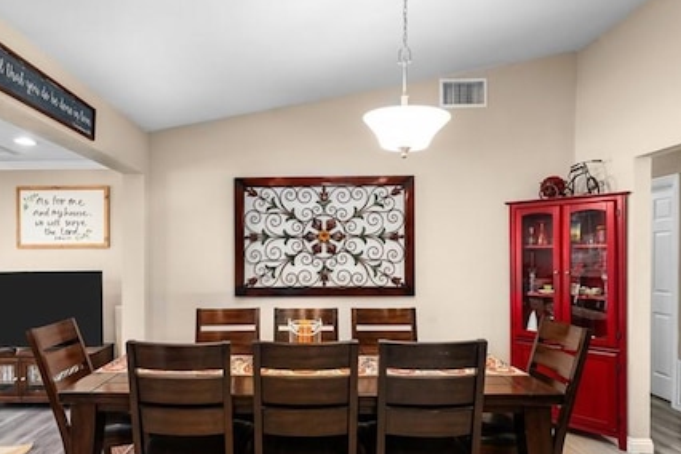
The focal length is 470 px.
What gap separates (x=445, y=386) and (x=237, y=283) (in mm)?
2540

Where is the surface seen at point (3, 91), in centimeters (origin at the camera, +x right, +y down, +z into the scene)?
(-157, -63, 219)

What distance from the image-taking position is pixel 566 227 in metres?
3.69

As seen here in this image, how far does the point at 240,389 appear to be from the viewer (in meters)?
2.13

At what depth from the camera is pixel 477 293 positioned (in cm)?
417

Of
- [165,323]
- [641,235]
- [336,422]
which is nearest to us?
[336,422]

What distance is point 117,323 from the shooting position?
14.9 ft

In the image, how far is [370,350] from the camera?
10.3 ft

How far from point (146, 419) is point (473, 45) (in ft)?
10.7

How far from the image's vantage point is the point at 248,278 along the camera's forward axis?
163 inches

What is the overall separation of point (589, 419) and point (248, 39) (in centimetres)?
356

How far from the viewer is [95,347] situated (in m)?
4.17

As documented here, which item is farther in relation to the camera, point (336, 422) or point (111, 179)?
point (111, 179)

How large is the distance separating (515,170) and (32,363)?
4597mm

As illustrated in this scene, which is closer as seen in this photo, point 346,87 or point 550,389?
point 550,389

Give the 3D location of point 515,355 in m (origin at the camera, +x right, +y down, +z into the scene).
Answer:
(1.46, 1.09, 3.97)

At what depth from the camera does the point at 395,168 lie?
4.23 meters

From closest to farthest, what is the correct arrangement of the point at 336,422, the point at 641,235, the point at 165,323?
the point at 336,422 < the point at 641,235 < the point at 165,323

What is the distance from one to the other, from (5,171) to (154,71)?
2.81 meters

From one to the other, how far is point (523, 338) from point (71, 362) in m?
3.29

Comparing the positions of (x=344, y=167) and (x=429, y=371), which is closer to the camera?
(x=429, y=371)

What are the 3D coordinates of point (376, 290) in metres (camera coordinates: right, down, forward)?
(0.31, 0.56, 4.14)

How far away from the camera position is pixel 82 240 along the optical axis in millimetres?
4690
